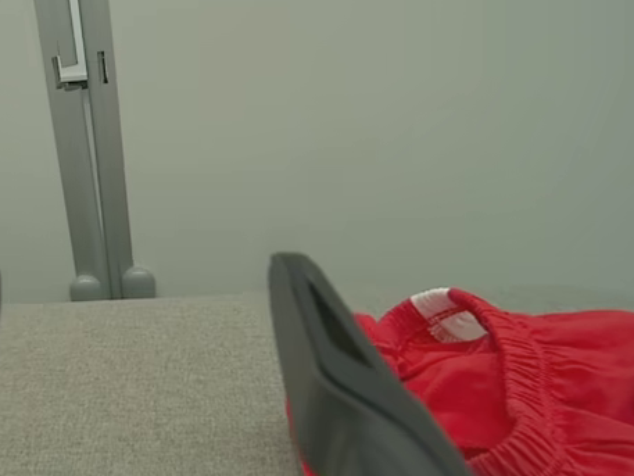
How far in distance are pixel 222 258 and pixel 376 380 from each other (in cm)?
68.3

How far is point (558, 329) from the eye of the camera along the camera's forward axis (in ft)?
1.040

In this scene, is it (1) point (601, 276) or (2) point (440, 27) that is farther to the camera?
(1) point (601, 276)

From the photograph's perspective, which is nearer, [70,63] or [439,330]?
[439,330]

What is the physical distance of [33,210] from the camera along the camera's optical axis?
0.698 meters

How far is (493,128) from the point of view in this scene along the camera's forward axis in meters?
0.749

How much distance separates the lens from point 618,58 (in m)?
0.737

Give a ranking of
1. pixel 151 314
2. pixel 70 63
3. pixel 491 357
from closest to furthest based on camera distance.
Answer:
pixel 491 357, pixel 151 314, pixel 70 63

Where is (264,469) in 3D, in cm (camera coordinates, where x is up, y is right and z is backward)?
(-10.7, -2.4, -32.3)

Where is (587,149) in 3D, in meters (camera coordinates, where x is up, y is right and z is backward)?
(0.090, 0.260, -0.781)

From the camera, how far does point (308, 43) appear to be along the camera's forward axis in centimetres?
67.6

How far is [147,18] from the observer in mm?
637

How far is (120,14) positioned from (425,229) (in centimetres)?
39.3

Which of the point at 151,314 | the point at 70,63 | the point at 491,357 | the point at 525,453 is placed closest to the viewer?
the point at 525,453

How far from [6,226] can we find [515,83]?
21.19 inches

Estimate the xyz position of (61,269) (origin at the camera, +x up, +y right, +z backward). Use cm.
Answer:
(-3.8, -28.3, -73.5)

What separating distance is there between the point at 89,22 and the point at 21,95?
0.338ft

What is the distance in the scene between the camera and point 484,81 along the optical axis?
0.724 m

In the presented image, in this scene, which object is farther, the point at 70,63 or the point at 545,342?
the point at 70,63

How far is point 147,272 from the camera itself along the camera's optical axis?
2.463 feet

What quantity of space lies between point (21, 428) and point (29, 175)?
0.420 metres

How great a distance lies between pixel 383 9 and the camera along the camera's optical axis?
0.673m

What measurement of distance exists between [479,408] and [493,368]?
1.7 cm
